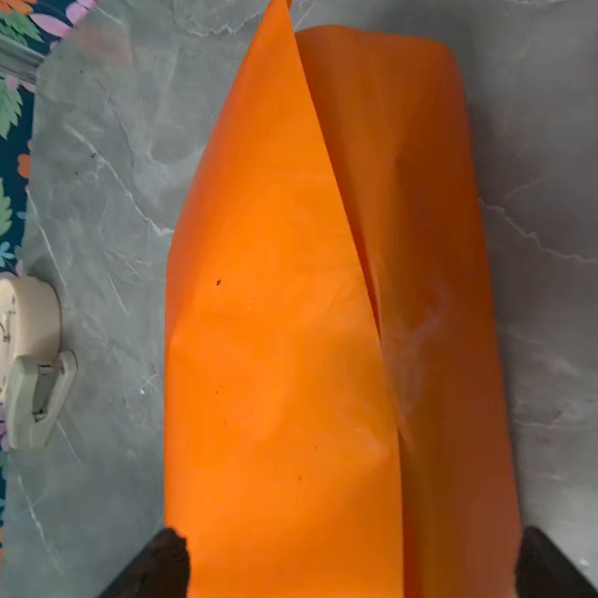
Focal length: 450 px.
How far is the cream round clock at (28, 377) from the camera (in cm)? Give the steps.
Actual span ~ 17.3 cm
Opposite edges: (4, 279), (45, 441)
Span in pixels = sqrt((45 - 4)**2 + (441 - 279)**2) = 167 px
Depth = focal length * actual span / span in pixels = 450 * 17.3 / 167 = 46.6 cm
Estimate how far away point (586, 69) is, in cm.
18.5
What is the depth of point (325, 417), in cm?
14.3
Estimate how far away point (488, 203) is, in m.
0.204
